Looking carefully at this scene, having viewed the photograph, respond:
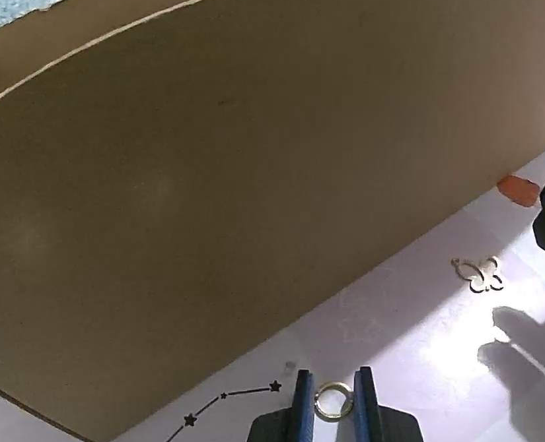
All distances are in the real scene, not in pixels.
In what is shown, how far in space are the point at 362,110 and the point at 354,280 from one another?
0.07m

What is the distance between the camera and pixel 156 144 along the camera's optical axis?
74 millimetres

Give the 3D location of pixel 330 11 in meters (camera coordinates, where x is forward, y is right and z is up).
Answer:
(0.074, 0.010, 0.043)

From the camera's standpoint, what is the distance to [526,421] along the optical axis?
10.0 centimetres

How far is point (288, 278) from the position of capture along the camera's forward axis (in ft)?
0.41

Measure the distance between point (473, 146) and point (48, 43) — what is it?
9.86 inches

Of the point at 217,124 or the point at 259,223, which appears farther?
the point at 259,223

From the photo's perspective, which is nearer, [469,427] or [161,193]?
[161,193]

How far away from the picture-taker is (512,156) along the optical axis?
0.16m

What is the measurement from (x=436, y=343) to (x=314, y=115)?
3.50 inches

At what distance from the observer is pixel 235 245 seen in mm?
102

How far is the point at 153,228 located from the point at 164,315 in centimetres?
2.9

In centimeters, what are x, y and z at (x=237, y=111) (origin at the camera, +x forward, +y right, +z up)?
(7.9, -0.7, 2.2)

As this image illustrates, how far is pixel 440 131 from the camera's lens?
4.73 inches

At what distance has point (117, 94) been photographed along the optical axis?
0.06 metres

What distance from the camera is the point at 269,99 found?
81 millimetres

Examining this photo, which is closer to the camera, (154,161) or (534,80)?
(154,161)

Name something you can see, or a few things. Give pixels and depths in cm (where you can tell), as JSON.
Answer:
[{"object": "gold butterfly charm", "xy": [479, 273], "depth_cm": 14.3}, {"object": "small gold metal ring", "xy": [333, 400]}]
